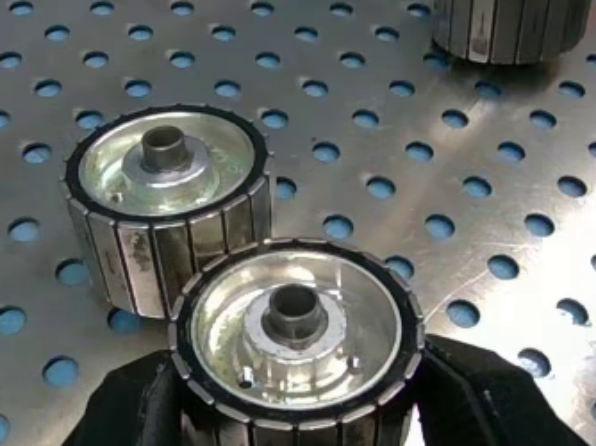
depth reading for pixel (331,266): 12.2 centimetres
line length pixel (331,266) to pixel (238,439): 3.9 centimetres
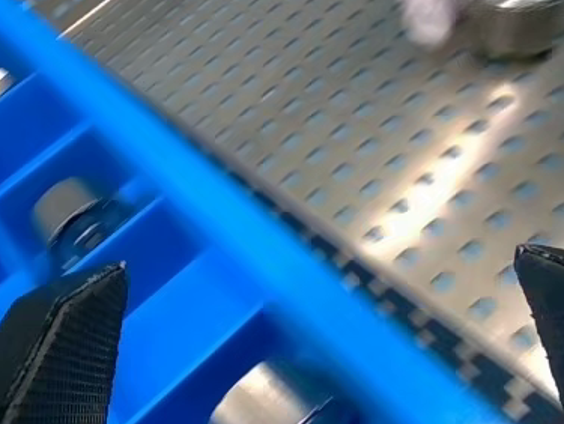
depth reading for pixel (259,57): 39.0 centimetres
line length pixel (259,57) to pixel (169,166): 22.3 centimetres
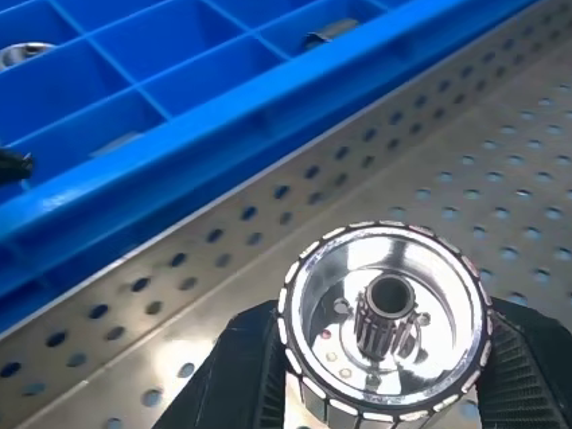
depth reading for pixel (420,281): 8.8 centimetres
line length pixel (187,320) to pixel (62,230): 5.9 centimetres
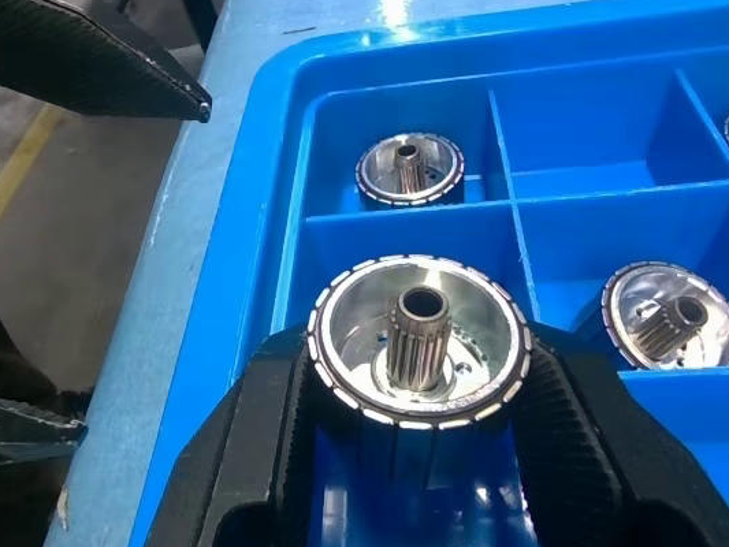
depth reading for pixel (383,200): 15.9 centimetres
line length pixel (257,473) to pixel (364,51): 12.9 centimetres
